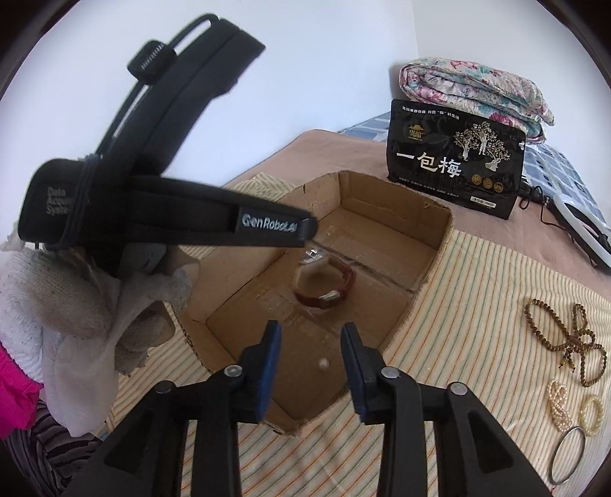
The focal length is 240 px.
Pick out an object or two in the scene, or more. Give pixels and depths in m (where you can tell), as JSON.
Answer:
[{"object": "red-strapped watch", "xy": [325, 285], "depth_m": 0.235}, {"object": "open cardboard box", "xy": [438, 229], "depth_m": 0.235}, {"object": "brown bead string", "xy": [564, 337]}, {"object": "dark bangle", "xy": [566, 455]}]

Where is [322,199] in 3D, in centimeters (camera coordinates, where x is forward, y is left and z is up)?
(30.1, -1.9, 8.6)

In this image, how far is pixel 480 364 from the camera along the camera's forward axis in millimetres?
158

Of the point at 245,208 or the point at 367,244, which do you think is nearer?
the point at 245,208

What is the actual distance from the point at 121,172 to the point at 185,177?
423mm

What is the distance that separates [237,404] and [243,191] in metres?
0.41

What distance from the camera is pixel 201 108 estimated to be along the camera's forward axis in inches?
2.41

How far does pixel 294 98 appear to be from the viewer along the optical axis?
0.50 metres

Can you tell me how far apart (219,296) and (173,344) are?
0.262ft

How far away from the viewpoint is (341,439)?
0.476 ft

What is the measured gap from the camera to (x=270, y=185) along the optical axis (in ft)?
1.32

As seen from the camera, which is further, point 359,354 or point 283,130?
point 283,130

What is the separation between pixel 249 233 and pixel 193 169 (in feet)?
1.40

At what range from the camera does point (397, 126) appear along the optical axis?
12.47 inches

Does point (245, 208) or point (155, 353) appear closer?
point (245, 208)

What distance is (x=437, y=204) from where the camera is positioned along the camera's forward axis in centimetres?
22.1

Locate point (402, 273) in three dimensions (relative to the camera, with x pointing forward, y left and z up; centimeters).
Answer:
(23.8, -10.2, -0.9)

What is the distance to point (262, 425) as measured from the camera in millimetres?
161
